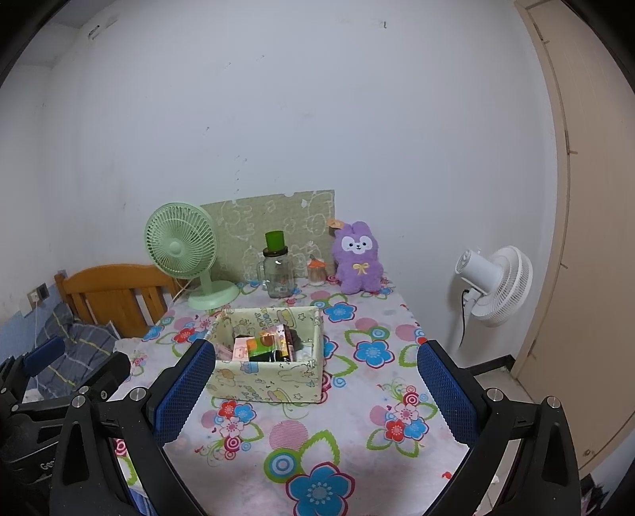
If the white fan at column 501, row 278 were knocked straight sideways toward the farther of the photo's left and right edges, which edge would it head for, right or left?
left
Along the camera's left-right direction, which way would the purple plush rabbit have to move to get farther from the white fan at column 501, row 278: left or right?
left
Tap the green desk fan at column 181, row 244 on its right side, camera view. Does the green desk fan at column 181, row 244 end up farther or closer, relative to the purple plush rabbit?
farther
